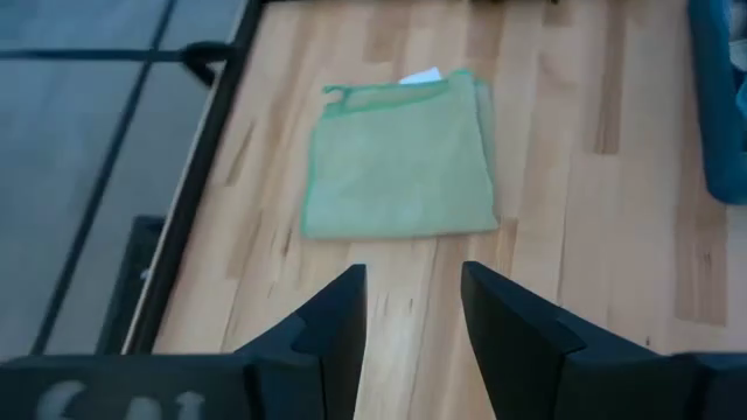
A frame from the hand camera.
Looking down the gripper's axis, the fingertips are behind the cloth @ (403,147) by 35.1 cm.
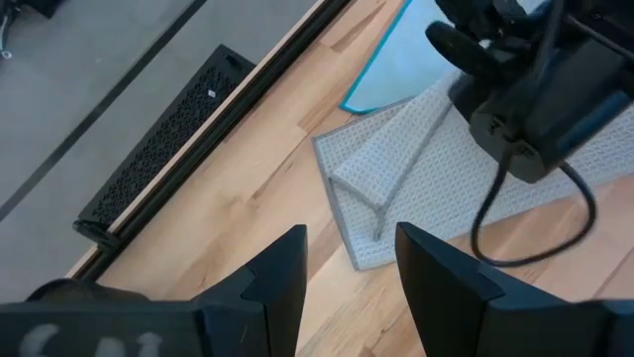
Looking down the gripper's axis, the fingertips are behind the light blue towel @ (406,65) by 35.3 cm.
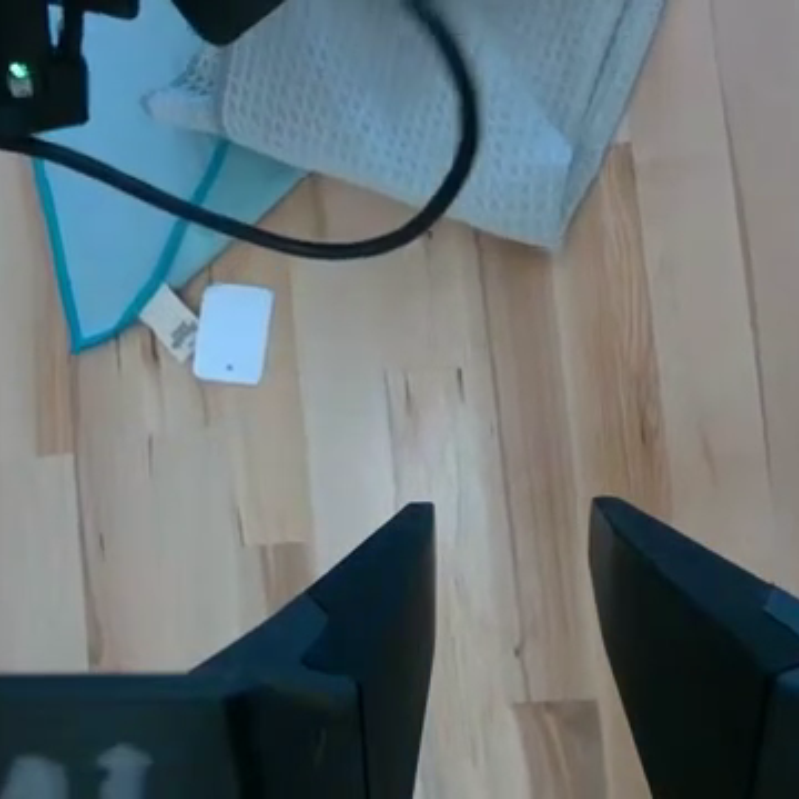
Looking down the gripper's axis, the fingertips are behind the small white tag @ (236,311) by 26.8 cm.
